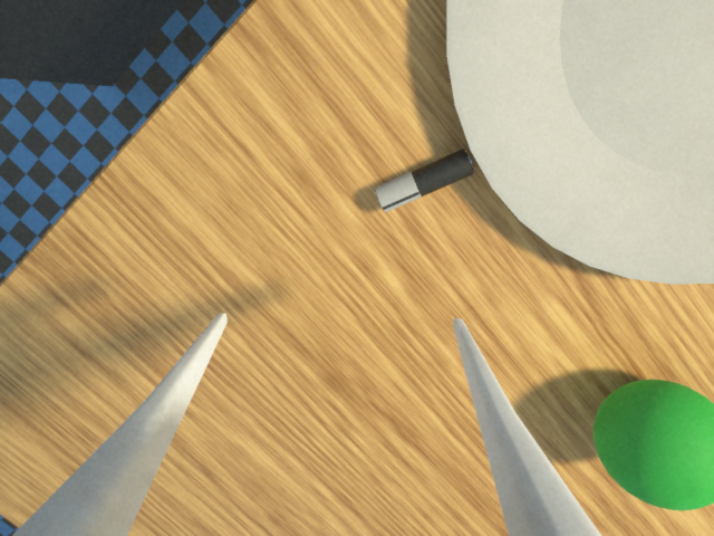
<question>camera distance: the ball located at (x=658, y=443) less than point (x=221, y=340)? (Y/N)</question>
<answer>Y.</answer>
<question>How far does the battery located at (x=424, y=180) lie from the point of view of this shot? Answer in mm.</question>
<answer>232</answer>
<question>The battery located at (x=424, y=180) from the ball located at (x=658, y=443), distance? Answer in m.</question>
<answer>0.174</answer>
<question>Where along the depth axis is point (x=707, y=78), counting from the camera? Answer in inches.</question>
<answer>8.5</answer>
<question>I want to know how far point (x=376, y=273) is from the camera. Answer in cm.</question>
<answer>26.6</answer>
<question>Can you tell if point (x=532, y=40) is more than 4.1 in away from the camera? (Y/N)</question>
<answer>Y.</answer>
